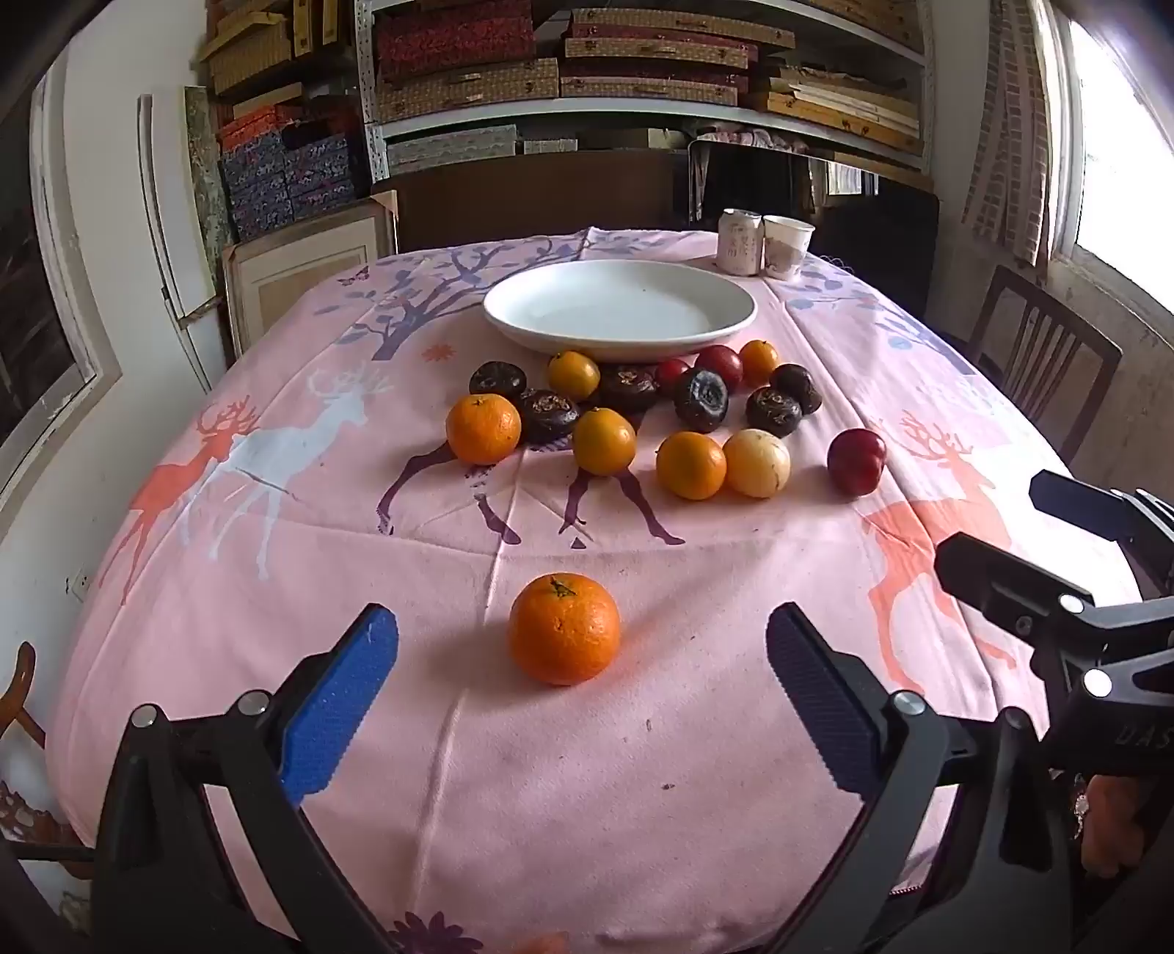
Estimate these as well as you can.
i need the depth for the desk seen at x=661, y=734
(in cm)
15.2
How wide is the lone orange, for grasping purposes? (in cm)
4.3
